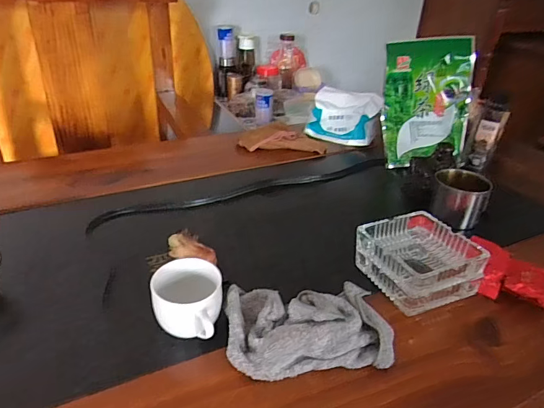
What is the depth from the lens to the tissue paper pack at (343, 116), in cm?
97.7
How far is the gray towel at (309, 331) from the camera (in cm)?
46.4
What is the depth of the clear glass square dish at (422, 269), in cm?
54.7
